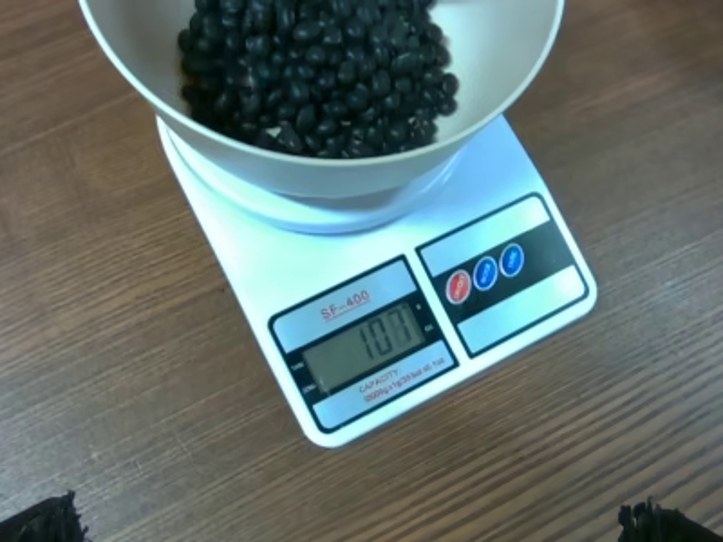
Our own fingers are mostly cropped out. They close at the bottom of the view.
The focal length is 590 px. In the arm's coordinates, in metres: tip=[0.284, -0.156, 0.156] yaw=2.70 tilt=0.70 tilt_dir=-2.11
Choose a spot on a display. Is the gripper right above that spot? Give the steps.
Display: pixel (364, 345)
Where the gripper would land: (335, 492)
Offset right in the image: about 0.010 m
Offset up in the image: about 0.062 m
Image right, in the arm's axes = (cos(yaw), sin(yaw)) = (cos(2.70), sin(2.70)) = (-0.904, 0.427)
Image up, in the arm's axes = (-sin(yaw), cos(yaw)) = (-0.427, -0.904)
Move = offset right * image right + offset up * image up = 0.010 * (-0.904, 0.427) + 0.062 * (-0.427, -0.904) = (-0.036, -0.052) m
Goal = tip + move = (0.284, -0.156) + (-0.036, -0.052) = (0.248, -0.208) m
Distance to move = sqrt((-0.036)^2 + (-0.052)^2) = 0.063 m
Lined up (within 0.02 m)? 0.063 >= 0.02, so no
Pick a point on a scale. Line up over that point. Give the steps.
Scale: pixel (389, 308)
Where the gripper would land: (335, 492)
Offset right in the image: about 0.021 m
Offset up in the image: about 0.079 m
Image right, in the arm's axes = (cos(yaw), sin(yaw)) = (cos(2.70), sin(2.70)) = (-0.904, 0.427)
Image up, in the arm's axes = (-sin(yaw), cos(yaw)) = (-0.427, -0.904)
Move = offset right * image right + offset up * image up = 0.021 * (-0.904, 0.427) + 0.079 * (-0.427, -0.904) = (-0.053, -0.062) m
Goal = tip + move = (0.284, -0.156) + (-0.053, -0.062) = (0.231, -0.218) m
Distance to move = sqrt((-0.053)^2 + (-0.062)^2) = 0.082 m
Lined up to begin with (within 0.02 m)? 0.082 >= 0.02, so no
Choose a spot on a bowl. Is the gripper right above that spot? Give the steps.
Bowl: pixel (497, 29)
Where the gripper would land: (335, 492)
Offset right in the image: about 0.061 m
Offset up in the image: about 0.186 m
Image right, in the arm's axes = (cos(yaw), sin(yaw)) = (cos(2.70), sin(2.70)) = (-0.904, 0.427)
Image up, in the arm's axes = (-sin(yaw), cos(yaw)) = (-0.427, -0.904)
Move = offset right * image right + offset up * image up = 0.061 * (-0.904, 0.427) + 0.186 * (-0.427, -0.904) = (-0.135, -0.142) m
Goal = tip + move = (0.284, -0.156) + (-0.135, -0.142) = (0.149, -0.298) m
Distance to move = sqrt((-0.135)^2 + (-0.142)^2) = 0.196 m
Lined up (within 0.02 m)? 0.196 >= 0.02, so no
